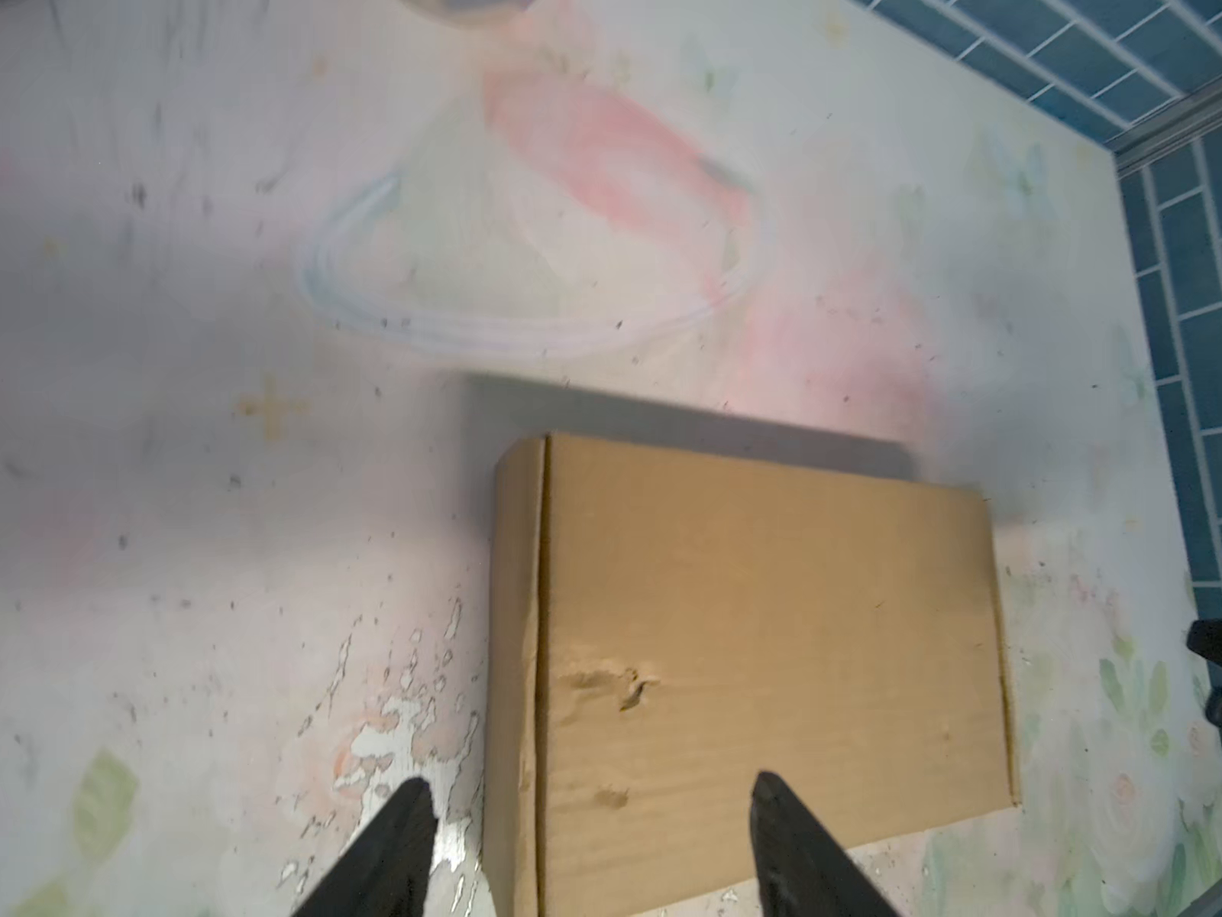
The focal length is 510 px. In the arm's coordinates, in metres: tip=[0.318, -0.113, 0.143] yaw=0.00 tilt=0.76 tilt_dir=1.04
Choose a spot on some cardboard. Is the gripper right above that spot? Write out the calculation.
Cardboard: at (741, 619)
Going straight down, the gripper lands at: (440, 686)
Offset right in the picture ≈ 0.110 m
Offset up in the picture ≈ 0.025 m
Picture right, in the arm's axes = (cos(yaw), sin(yaw)) = (cos(0.00), sin(0.00)) = (1.000, 0.000)
Picture up, in the arm's axes = (-sin(yaw), cos(yaw)) = (0.000, 1.000)
Move = offset right · picture right + offset up · picture up = 0.110 · (1.000, 0.000) + 0.025 · (0.000, 1.000) = (0.110, 0.025) m
Target = tip + move = (0.318, -0.113) + (0.110, 0.025) = (0.428, -0.088) m
Length of the move = √(0.110² + 0.025²) = 0.113 m
Lined up (within 0.02 m)? 0.113 ≥ 0.02, so no
